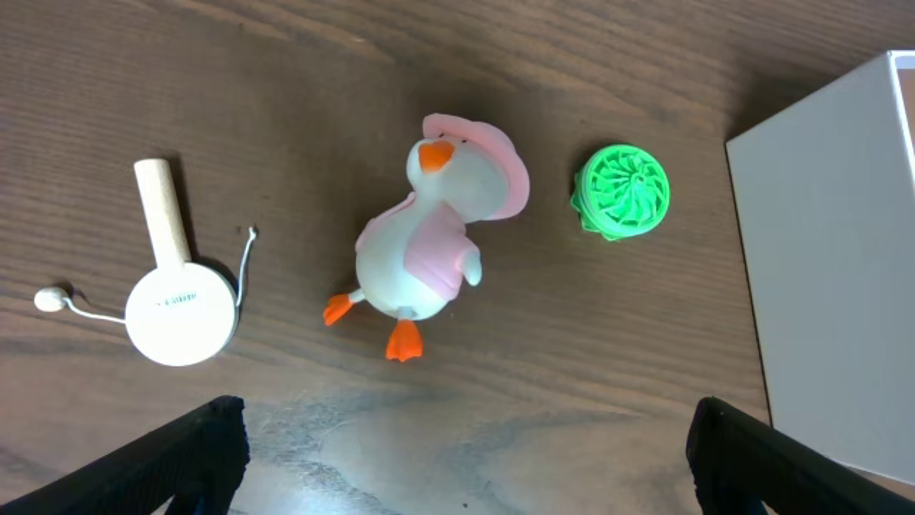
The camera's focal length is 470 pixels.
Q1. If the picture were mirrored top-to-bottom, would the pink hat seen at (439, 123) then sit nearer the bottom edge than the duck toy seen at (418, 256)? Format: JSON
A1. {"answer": "yes"}

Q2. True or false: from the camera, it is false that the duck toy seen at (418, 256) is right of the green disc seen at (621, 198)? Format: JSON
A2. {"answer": "true"}

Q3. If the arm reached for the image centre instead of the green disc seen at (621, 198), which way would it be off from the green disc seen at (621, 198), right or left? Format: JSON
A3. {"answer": "left"}

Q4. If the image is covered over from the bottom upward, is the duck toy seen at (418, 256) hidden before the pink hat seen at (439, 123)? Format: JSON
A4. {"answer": "yes"}

